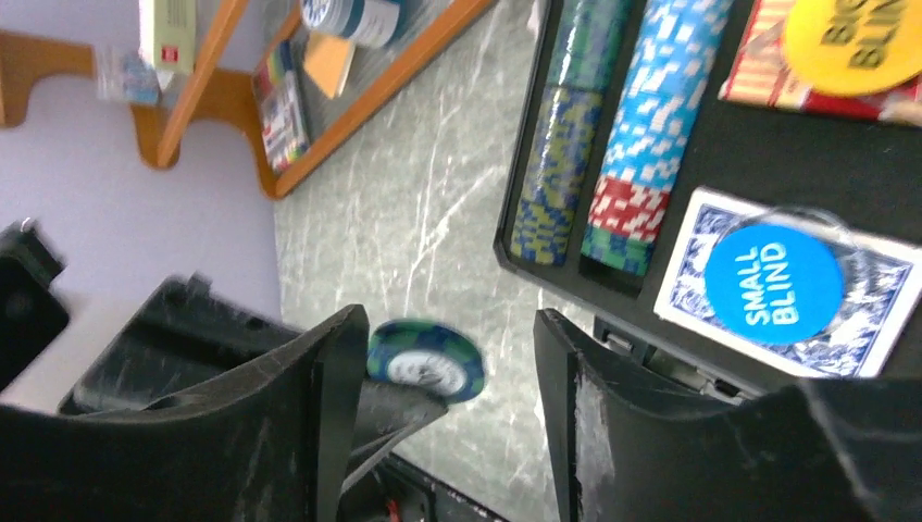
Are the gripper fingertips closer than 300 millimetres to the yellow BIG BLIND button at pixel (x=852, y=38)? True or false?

true

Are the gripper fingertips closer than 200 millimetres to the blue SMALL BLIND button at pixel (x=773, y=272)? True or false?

true

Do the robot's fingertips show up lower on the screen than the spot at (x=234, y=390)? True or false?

false

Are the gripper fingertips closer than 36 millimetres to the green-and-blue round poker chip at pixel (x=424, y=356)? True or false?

true

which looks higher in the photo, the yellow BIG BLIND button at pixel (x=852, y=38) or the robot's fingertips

the yellow BIG BLIND button at pixel (x=852, y=38)

